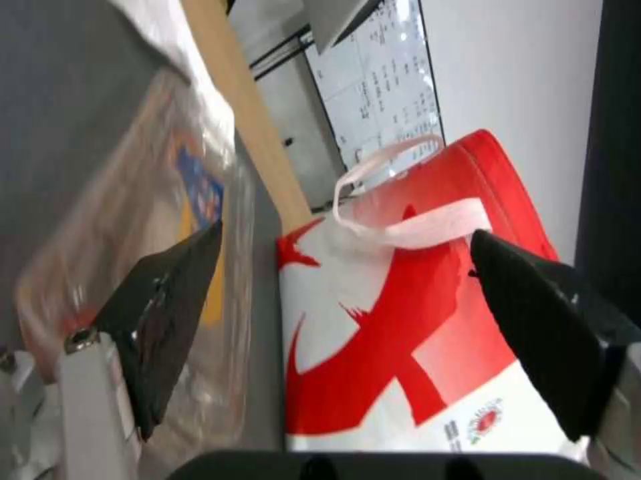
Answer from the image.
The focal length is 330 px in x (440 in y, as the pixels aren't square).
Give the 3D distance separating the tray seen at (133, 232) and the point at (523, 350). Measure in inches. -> They're about 8.5 inches apart.
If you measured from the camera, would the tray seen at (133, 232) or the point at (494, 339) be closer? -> The nearer one is the tray seen at (133, 232).
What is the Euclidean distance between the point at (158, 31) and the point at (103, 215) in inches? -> About 6.9 inches, straight-line.
